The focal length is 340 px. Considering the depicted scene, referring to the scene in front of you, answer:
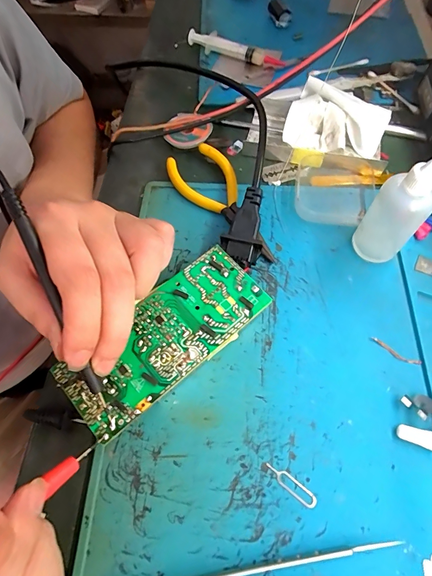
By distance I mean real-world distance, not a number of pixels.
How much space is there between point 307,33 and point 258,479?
0.462 meters

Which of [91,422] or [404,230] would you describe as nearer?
[91,422]

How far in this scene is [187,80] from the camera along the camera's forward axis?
354mm

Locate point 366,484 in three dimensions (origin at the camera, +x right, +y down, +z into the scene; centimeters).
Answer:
(8.8, 11.5, 19.9)

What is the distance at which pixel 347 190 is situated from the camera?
29.8 centimetres

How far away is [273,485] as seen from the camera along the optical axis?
0.198 m

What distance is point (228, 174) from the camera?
29.4 cm

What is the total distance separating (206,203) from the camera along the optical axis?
0.283m

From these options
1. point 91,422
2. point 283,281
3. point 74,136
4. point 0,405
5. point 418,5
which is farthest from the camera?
point 0,405

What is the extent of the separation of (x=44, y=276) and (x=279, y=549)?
0.628 ft

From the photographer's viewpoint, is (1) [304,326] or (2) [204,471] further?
(1) [304,326]

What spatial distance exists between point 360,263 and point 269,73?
0.812ft

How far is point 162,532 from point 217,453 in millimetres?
50

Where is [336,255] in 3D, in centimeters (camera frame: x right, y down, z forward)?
(9.5, -2.5, 26.7)

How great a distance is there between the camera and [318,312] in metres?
0.249

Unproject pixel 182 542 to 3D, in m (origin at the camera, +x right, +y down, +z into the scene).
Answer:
(-0.018, 0.139, 0.186)

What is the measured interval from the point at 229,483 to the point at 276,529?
0.034 metres

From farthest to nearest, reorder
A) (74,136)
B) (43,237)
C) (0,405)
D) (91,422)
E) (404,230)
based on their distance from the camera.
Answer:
1. (0,405)
2. (74,136)
3. (404,230)
4. (91,422)
5. (43,237)

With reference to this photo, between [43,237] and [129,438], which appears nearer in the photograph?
[43,237]

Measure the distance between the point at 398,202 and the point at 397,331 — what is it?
88mm

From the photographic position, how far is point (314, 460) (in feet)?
0.671

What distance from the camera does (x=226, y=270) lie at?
9.20 inches

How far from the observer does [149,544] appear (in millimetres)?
185
